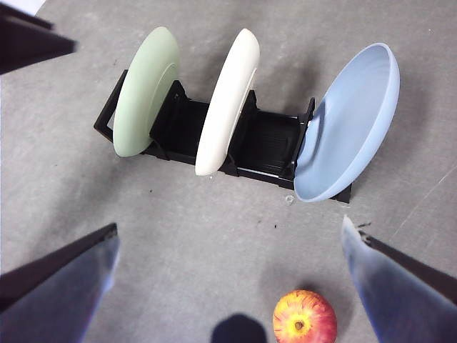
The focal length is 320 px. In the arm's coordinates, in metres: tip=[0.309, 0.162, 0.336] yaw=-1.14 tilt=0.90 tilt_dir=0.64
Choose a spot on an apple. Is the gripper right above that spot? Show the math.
Apple: pixel (305, 317)
Where the gripper would land: (288, 304)
Offset right in the picture ≈ 0.017 m
Offset up in the picture ≈ -0.013 m
Picture right, in the arm's axes = (cos(yaw), sin(yaw)) = (cos(-1.14), sin(-1.14)) = (0.418, -0.909)
Picture up, in the arm's axes = (-sin(yaw), cos(yaw)) = (0.909, 0.418)
Move = offset right × picture right + offset up × picture up = 0.017 × (0.418, -0.909) + (-0.013) × (0.909, 0.418) = (-0.005, -0.021) m
New position = tip + move = (0.309, 0.162) + (-0.005, -0.021) = (0.304, 0.141) m
Distance to move = √((-0.005)² + (-0.021)²) = 0.022 m
Lined up (within 0.02 m)? 0.022 ≥ 0.02, so no
